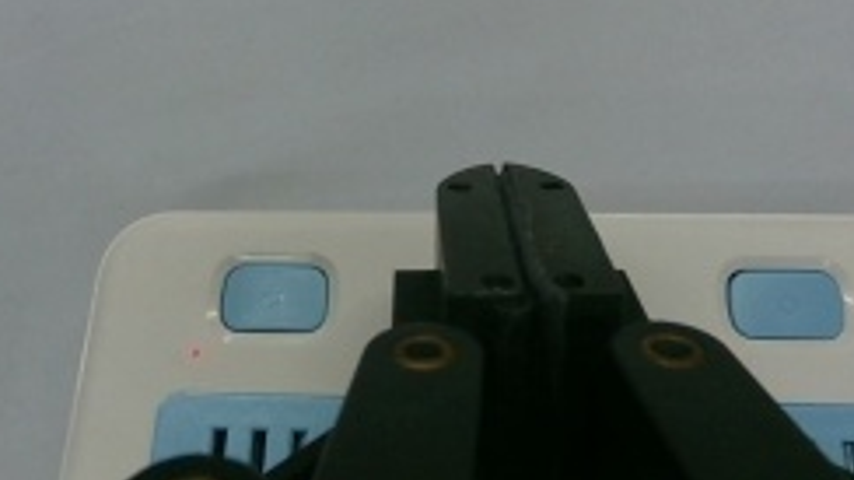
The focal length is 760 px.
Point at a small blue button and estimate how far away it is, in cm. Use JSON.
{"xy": [785, 306], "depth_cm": 12.2}
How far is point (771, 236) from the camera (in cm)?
12.7
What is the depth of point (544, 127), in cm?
17.0
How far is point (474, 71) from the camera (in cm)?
17.6
